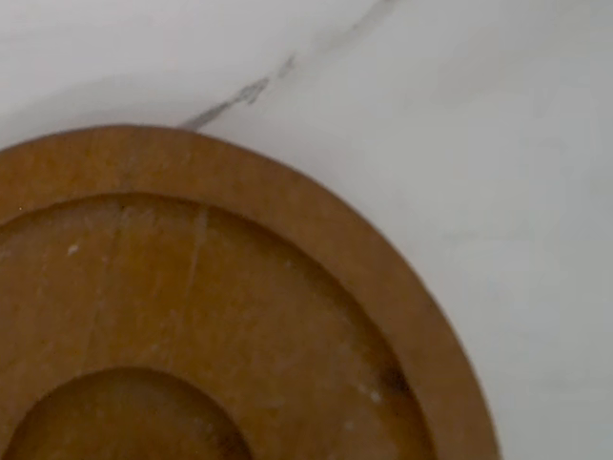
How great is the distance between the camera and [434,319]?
0.100 meters

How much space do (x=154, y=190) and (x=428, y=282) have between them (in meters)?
0.046

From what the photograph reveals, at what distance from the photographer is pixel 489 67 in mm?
116

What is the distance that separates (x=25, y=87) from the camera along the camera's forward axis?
0.100m

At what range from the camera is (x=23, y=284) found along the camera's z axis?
0.091 metres

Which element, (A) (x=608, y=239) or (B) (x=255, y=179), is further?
(A) (x=608, y=239)

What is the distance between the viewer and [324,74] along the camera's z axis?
0.110m

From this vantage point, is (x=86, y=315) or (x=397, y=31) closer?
(x=86, y=315)

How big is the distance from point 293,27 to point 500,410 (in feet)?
0.216

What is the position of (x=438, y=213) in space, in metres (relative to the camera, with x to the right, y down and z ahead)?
(0.019, -0.003, 0.112)

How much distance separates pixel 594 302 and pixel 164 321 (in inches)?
2.68

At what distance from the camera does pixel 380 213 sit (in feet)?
0.362

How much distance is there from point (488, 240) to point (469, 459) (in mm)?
32

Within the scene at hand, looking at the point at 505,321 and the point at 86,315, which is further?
the point at 505,321

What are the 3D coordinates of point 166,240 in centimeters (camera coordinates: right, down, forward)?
(-2.2, 0.1, 9.6)

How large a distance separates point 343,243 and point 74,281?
4.1 cm

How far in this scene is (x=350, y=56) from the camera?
0.364ft

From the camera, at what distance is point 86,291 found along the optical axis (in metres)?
0.093

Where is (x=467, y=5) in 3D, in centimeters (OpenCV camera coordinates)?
(2.5, -3.5, 11.6)

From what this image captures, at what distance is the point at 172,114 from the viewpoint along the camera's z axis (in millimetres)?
104

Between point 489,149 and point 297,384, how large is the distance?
1.88 inches
